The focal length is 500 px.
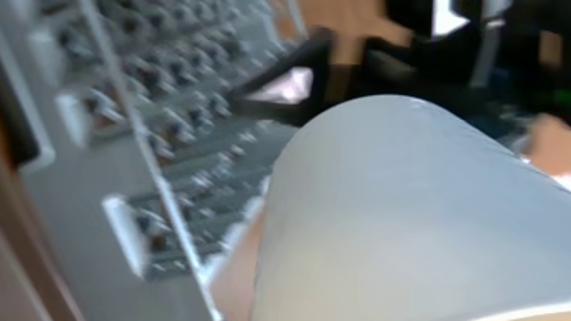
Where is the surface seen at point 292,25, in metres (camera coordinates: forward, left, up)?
(0.805, -0.009, 0.215)

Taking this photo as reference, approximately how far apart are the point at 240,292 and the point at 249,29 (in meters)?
0.358

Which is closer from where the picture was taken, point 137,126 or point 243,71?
point 137,126

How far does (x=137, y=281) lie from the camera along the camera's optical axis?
323 millimetres

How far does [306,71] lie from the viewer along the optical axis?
30.6 centimetres

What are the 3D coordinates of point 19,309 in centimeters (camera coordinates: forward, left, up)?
(29.3, 16.5, -9.2)

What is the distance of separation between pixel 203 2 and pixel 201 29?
49 mm

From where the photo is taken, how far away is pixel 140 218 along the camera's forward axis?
31.6cm

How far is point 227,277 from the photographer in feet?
1.868

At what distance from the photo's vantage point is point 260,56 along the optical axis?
0.716 metres

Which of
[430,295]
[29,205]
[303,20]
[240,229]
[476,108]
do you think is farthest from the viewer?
[303,20]

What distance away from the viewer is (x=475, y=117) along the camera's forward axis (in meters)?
0.248

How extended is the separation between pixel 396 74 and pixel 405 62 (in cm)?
1.3

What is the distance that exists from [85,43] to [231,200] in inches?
9.81

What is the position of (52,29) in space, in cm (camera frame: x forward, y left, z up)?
(28.3, 13.7, 7.7)

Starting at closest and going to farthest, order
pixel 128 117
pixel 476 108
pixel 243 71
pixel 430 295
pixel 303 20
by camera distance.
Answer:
pixel 430 295 < pixel 476 108 < pixel 128 117 < pixel 243 71 < pixel 303 20

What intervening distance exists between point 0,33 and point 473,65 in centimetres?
27.3

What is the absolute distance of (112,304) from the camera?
1.091 feet

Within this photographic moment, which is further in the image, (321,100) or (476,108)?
(321,100)

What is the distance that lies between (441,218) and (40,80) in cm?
28.4

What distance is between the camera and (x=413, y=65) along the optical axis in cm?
28.3

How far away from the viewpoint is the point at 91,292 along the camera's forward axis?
332 mm
